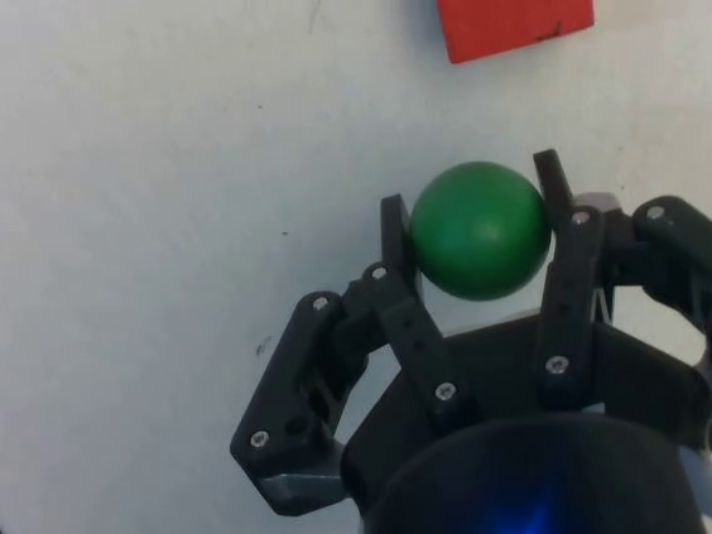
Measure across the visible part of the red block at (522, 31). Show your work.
Physical size ≈ 4.5 cm
Opposite edges: (443, 31), (580, 31)
Size in pixels = 580 - 443 = 137 px
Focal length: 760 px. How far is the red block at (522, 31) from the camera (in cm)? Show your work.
Depth = focal length · physical size / size in pixels = 760 · 4.5 / 137 = 25.0 cm
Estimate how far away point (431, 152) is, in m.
0.338
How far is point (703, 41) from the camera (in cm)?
30.4
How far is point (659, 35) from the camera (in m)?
0.304
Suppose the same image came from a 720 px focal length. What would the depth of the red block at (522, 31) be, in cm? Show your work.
Depth = focal length · physical size / size in pixels = 720 · 4.5 / 137 = 23.6 cm
